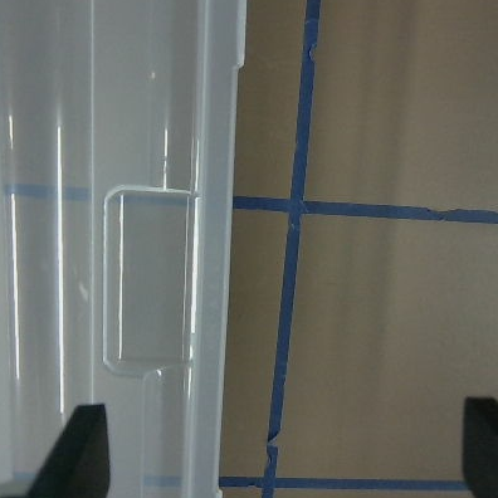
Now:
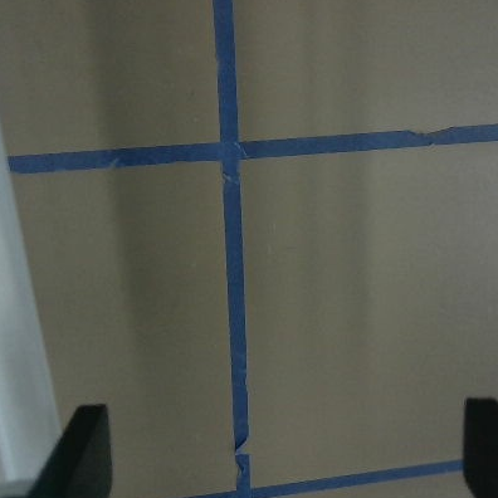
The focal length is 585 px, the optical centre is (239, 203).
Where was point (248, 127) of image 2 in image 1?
[310, 191]
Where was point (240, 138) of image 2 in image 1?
[304, 198]
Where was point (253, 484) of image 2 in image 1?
[277, 474]
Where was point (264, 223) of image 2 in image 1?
[313, 262]
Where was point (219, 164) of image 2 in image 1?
[287, 214]
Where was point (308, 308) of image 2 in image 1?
[338, 333]
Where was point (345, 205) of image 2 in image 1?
[374, 257]
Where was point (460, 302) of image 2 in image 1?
[455, 345]
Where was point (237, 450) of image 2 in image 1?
[269, 442]
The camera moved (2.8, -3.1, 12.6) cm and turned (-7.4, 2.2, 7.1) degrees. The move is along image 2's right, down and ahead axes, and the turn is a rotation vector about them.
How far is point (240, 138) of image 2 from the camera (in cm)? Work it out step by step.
In image 1: (304, 198)
Lens distortion: small
Corrected for the turn = (304, 198) rotated by (7.4, -2.2, -7.1) degrees = (276, 116)
Shift in x = 276 - 240 = 36 px
Pixels from centre = 276 - 239 = 37 px
Depth = (focal length * move right - pixels from centre * move ahead) / shift = (585 * 2.8 - 37 * 12.6) / 36 = (1638 - 466.2) / 36 = 1171.8 / 36 = 32.5 cm
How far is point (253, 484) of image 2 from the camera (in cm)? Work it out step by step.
In image 1: (277, 474)
Lens distortion: small
Corrected for the turn = (277, 474) rotated by (7.4, -2.2, -7.1) degrees = (280, 382)
Shift in y = 382 - 484 = -102 px
Pixels from centre = 382 - 203 = 179 px
Depth = (focal length * move down - pixels from centre * move ahead) / shift = (585 * (-3.1) - 179 * 12.6) / (-102) = (-1813.5 - 2255.4) / (-102) = -4068.9 / (-102) = 39.9 cm
